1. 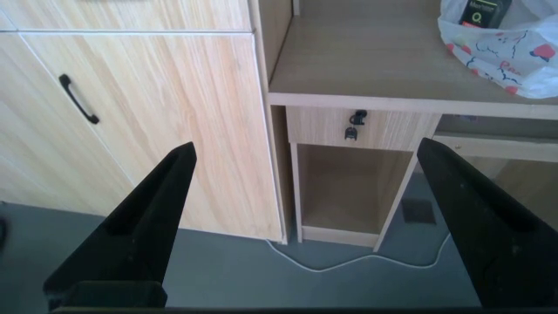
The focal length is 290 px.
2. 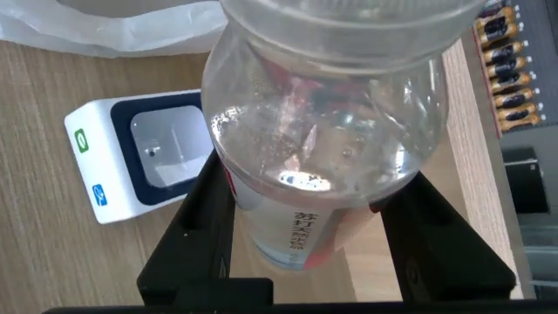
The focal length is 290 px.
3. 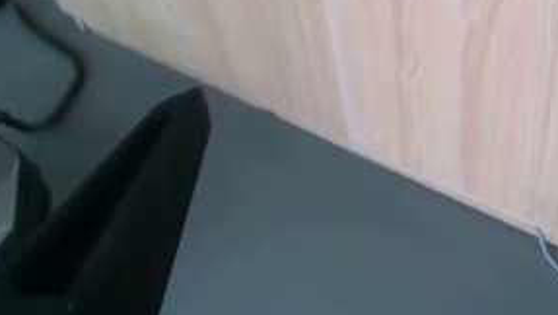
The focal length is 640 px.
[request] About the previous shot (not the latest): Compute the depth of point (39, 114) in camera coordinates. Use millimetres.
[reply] Depth: 227 millimetres.
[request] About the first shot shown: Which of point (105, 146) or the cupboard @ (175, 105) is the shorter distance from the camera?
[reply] The cupboard @ (175, 105).
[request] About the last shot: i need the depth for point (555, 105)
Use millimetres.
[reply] 745 millimetres.
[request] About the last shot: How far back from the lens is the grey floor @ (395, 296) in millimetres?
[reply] The depth is 999 millimetres.
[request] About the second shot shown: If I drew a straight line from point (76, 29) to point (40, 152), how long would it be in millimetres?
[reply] I get 101 millimetres.
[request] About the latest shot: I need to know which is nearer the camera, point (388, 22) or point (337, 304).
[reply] Point (388, 22) is nearer the lens.
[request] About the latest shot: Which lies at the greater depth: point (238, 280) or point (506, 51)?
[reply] Point (238, 280) is farther.
